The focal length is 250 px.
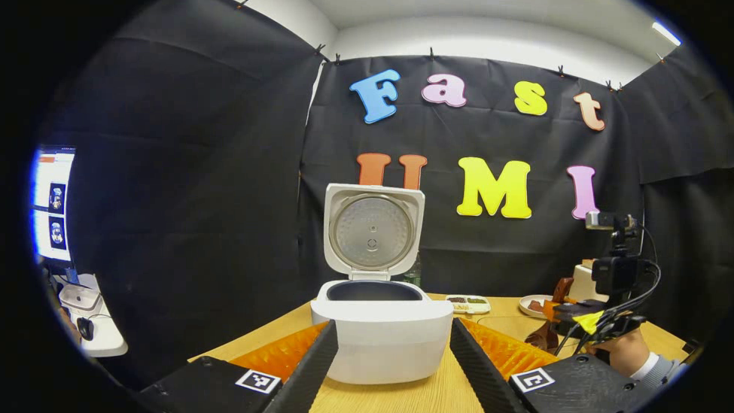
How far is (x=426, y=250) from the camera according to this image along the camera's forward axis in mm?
1024

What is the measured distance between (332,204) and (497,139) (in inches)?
36.91

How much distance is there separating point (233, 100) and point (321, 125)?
50.0 centimetres

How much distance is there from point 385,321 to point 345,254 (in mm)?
268

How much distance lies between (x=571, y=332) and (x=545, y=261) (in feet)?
2.976

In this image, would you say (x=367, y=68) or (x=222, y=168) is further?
(x=367, y=68)

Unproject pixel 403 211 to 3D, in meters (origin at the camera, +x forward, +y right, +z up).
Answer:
(0.537, 0.081, -0.011)

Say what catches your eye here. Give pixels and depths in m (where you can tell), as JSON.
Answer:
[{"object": "white rice cooker", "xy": [384, 339], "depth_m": 0.285}, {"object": "monitor", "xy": [53, 201]}]

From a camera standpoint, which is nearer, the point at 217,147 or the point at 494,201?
the point at 217,147

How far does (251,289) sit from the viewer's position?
0.889m

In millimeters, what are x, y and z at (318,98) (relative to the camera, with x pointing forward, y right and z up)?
(1220, -291, 687)

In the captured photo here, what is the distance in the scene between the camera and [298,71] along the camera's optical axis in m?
1.086

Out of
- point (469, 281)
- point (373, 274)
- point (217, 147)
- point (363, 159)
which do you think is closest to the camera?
point (373, 274)

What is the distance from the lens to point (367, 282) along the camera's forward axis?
523mm

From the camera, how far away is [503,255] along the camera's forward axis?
3.025 feet

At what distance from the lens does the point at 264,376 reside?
0.067 meters

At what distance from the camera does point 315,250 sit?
44.16 inches

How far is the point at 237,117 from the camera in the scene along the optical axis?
0.851 meters
